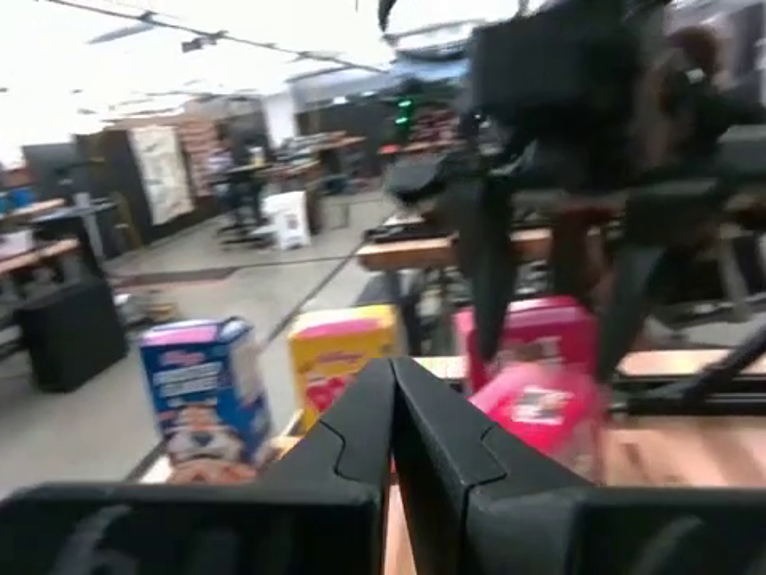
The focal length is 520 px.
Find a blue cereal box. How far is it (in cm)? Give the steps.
Location: (205, 384)
Edge pixels: (155, 410), (262, 392)
Size in pixels = √((262 - 155)² + (410 - 392)²) = 109 px
Physical size ≈ 8.0 cm
Distance = focal length · physical size / size in pixels = 520 · 8.0 / 109 = 38.2 cm
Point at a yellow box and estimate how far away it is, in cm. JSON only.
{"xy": [339, 337], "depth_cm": 33.9}
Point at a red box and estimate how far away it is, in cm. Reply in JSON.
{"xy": [544, 400], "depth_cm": 23.1}
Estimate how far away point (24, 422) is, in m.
2.854
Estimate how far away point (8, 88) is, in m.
4.474
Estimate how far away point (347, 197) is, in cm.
584.3
